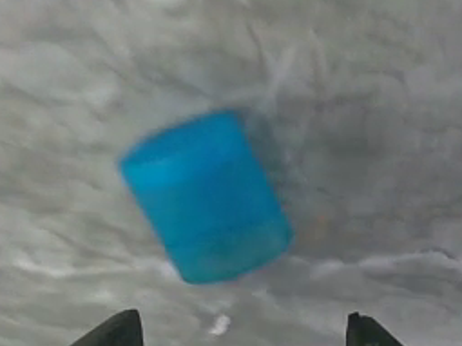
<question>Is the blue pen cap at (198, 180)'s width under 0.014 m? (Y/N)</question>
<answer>N</answer>
